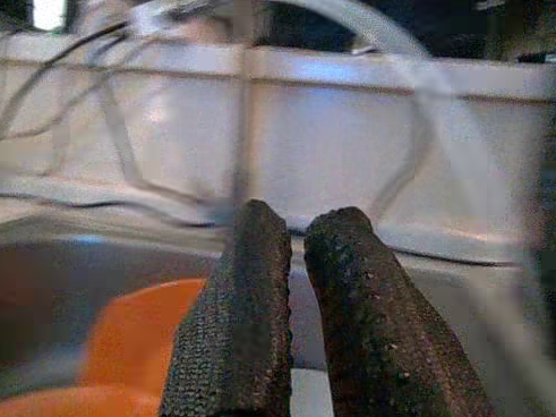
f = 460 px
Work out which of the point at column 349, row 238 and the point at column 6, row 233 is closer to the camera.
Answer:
point at column 349, row 238
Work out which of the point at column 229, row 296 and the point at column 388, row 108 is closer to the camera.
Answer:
point at column 229, row 296
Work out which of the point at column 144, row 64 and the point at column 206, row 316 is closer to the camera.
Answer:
point at column 206, row 316
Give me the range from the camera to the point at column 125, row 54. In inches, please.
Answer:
22.4
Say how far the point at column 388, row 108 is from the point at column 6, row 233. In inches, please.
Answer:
18.1
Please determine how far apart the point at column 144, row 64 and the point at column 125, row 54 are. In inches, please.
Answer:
1.1
